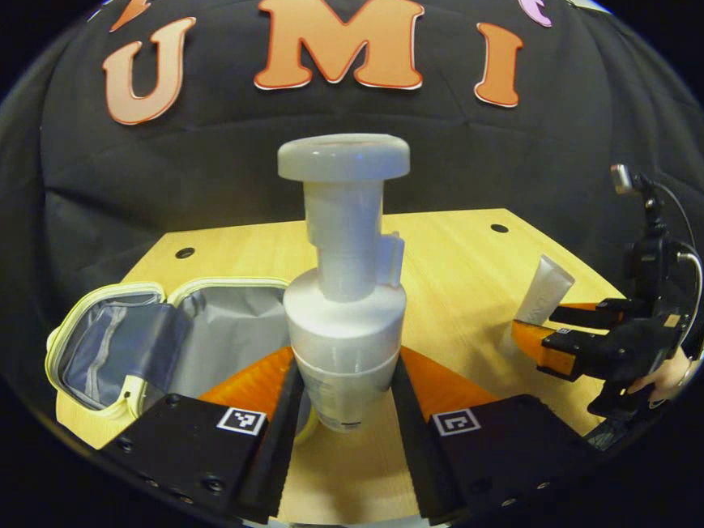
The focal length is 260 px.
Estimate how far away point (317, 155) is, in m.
0.065
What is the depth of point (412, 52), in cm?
43.2
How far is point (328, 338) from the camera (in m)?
0.084
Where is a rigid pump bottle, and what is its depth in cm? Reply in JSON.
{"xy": [343, 298], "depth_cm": 8.9}
